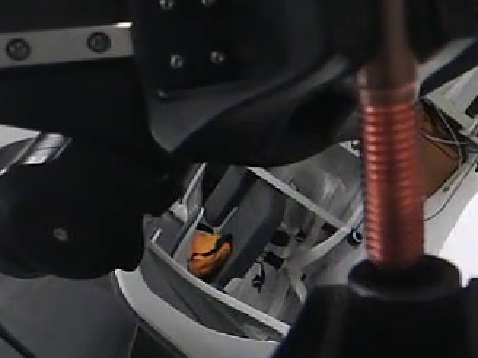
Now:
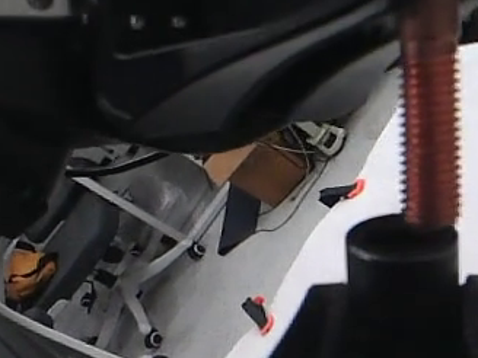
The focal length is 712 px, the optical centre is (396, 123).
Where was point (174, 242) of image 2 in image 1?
[334, 229]
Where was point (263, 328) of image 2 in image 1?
hidden
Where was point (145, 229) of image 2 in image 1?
[308, 216]
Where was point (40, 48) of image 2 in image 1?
moved
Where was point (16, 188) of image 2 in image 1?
moved
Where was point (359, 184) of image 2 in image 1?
out of view
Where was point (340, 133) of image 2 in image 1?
out of view
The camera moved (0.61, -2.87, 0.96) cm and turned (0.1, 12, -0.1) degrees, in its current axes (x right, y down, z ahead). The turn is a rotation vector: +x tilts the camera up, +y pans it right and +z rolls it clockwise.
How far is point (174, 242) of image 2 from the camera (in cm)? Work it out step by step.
Match in image 1: (334, 229)
Lens distortion: small
With the camera's turn undone = (334, 229) rotated by (-0.1, -12, 0.1) degrees = (178, 234)
Shift in y = 234 - 242 = -8 px, too small to triangulate
Depth ≈ 321.9 cm
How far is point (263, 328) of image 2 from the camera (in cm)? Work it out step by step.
Match in image 1: hidden, so can't triangulate
Depth ≈ 70.0 cm
